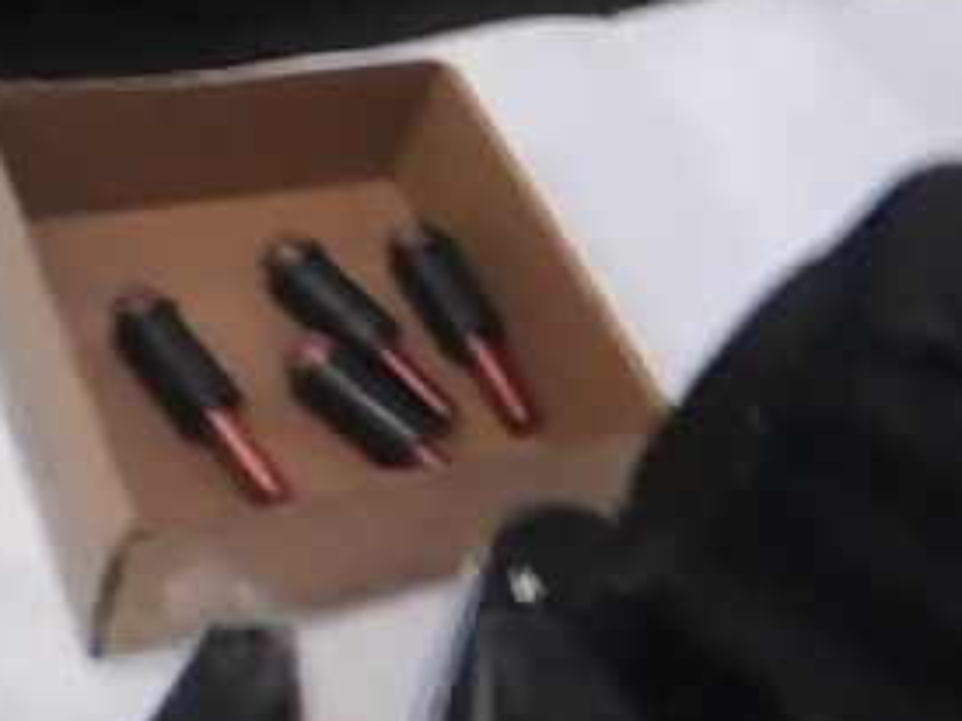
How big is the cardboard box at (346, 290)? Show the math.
True size: about 17.1 cm
Edges: (5, 395), (553, 227)
Apparent size = sqrt((553 - 5)^2 + (395 - 227)^2) = 573 px
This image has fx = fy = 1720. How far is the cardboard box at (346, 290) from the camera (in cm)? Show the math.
Depth = focal length * true size / apparent size = 1720 * 17.1 / 573 = 51.3 cm
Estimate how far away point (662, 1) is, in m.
0.731
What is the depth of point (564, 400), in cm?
51.8
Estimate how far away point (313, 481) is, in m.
0.486
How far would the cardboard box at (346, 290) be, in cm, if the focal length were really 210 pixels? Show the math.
Depth = focal length * true size / apparent size = 210 * 17.1 / 573 = 6.3 cm
